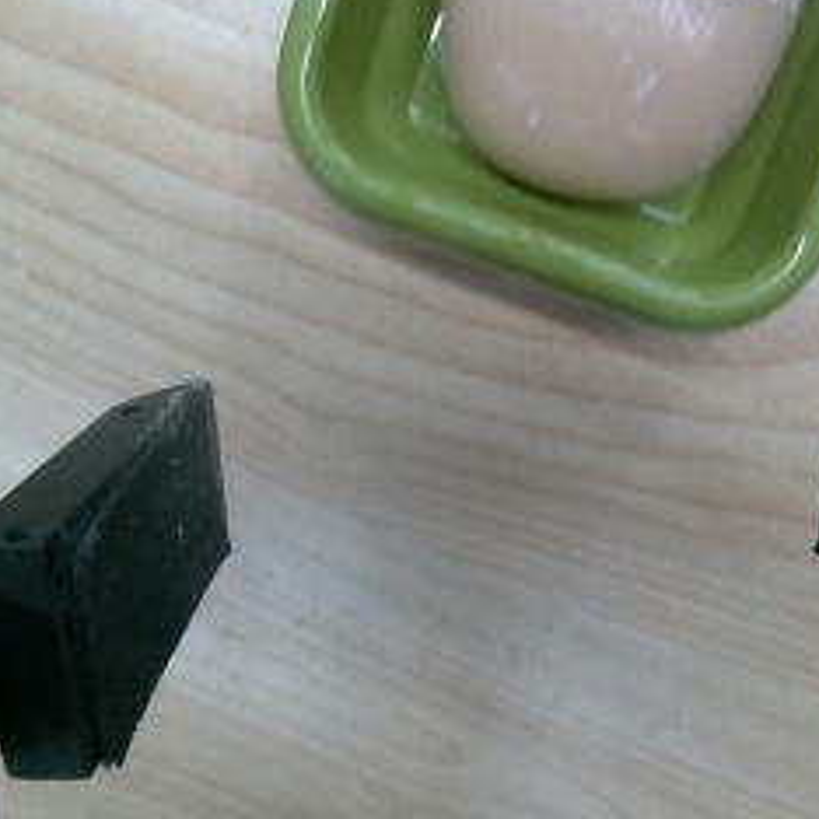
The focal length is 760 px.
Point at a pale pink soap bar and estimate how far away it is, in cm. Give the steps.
Position in the image: (600, 75)
Edges: (449, 91), (764, 91)
Size in pixels = 764 − 449 = 315 px
Actual size ≈ 5.0 cm
Distance from the camera = focal length × actual size / size in pixels = 760 × 5.0 / 315 = 12.1 cm
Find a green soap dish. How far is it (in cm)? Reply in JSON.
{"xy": [719, 257], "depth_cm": 13.3}
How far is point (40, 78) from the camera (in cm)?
15.2
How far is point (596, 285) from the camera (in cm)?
12.4
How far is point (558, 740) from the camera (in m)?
0.18
